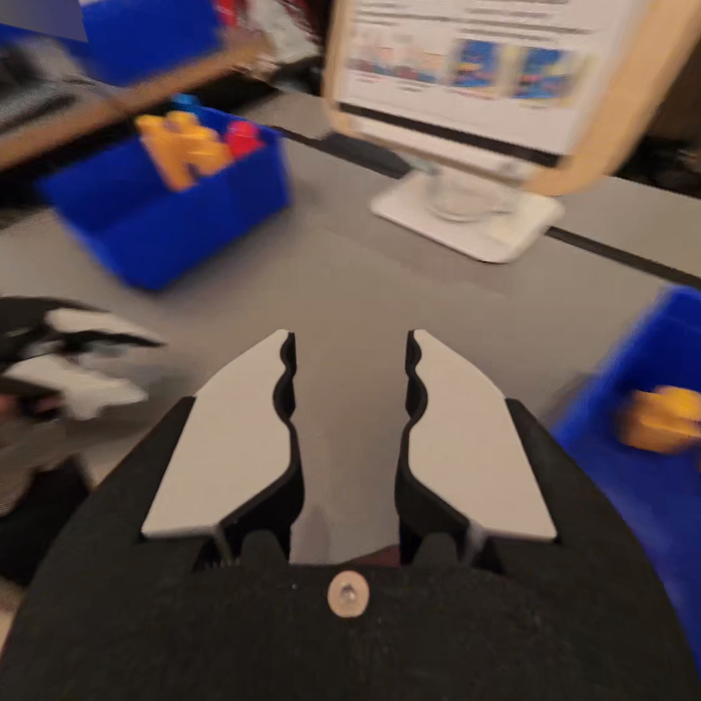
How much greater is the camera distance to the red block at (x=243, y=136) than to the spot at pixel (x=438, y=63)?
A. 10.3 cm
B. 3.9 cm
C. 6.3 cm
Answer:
A
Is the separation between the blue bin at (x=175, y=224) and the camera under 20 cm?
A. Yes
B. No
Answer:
B
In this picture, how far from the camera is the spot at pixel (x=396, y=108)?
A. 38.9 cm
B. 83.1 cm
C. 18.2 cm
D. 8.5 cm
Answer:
A
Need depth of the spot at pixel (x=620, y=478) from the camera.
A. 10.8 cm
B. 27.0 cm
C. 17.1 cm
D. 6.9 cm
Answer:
B
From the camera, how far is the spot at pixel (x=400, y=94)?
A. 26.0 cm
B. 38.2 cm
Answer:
B
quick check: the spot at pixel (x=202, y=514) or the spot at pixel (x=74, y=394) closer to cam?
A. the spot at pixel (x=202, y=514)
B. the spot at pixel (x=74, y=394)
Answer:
A
